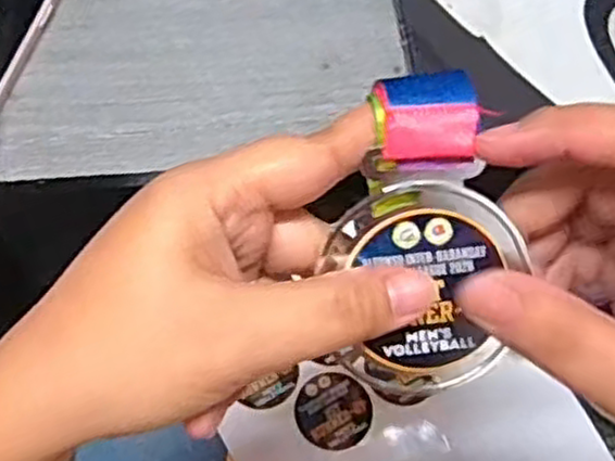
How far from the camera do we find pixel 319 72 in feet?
1.572

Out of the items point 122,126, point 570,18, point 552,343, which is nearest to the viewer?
point 552,343

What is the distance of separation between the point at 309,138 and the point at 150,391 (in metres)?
0.082

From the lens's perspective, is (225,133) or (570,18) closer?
(225,133)

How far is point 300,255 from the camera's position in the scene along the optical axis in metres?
0.244

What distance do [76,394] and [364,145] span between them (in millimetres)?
104

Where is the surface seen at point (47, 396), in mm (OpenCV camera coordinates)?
(-69, 44, 210)

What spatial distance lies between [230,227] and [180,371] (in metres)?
0.043

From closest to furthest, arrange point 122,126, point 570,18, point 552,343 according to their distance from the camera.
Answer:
point 552,343
point 122,126
point 570,18

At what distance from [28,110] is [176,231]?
0.270 meters

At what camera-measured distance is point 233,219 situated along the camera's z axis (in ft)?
0.738

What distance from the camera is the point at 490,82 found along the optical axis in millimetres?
485

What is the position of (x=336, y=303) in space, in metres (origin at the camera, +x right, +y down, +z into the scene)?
(0.008, 0.020, 0.218)

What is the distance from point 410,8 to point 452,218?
299 millimetres

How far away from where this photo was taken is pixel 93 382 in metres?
0.208

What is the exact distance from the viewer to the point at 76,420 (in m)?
0.208

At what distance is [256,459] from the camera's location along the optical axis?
48.0 cm

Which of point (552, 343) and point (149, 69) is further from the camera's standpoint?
point (149, 69)

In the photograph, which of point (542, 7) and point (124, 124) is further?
point (542, 7)

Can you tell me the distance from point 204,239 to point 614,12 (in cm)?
38.4

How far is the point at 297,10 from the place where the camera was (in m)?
0.497

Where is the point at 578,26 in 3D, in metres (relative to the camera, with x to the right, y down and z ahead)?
(0.165, -0.125, 0.503)

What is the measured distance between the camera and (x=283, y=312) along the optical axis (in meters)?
0.212
